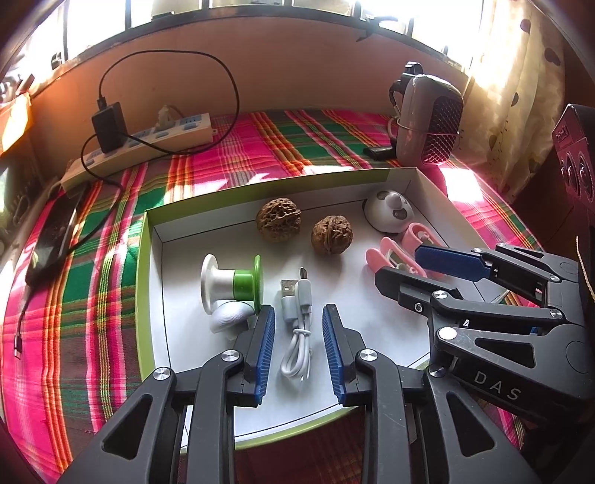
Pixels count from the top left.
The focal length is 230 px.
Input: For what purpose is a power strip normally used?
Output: A power strip is normally used to supply electricity to several devices from one wall outlet.
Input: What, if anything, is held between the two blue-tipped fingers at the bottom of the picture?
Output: The two fingers are open and are not holding anything.
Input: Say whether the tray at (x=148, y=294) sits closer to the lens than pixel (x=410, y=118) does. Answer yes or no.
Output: Yes
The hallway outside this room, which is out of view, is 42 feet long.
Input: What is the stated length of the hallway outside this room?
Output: 42 feet
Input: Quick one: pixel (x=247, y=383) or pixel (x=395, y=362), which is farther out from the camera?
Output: pixel (x=395, y=362)
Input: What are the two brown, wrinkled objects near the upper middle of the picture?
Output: They appear to be two walnuts in their shells.
